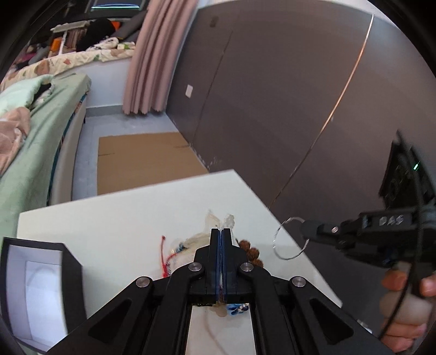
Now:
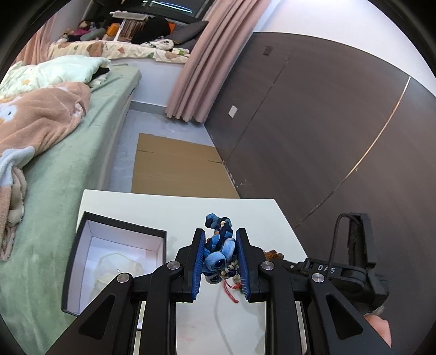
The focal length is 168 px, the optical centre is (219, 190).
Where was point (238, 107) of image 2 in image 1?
[193, 85]
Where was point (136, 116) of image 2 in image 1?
[95, 122]
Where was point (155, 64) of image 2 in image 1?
[102, 65]
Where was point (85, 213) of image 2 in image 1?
[6, 239]
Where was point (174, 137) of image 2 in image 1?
[135, 132]
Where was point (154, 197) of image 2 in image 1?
[78, 202]
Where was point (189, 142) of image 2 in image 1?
[151, 133]
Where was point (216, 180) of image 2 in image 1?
[184, 165]
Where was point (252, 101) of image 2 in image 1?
[206, 75]
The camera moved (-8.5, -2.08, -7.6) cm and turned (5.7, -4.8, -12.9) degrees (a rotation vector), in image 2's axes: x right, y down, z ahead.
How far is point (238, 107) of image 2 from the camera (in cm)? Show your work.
In image 1: (193, 85)
Lens distortion: too large to triangulate
Depth ≈ 123.3 cm
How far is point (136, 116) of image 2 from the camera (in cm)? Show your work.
In image 1: (95, 122)
Lens distortion: too large to triangulate
Depth ≈ 132.0 cm
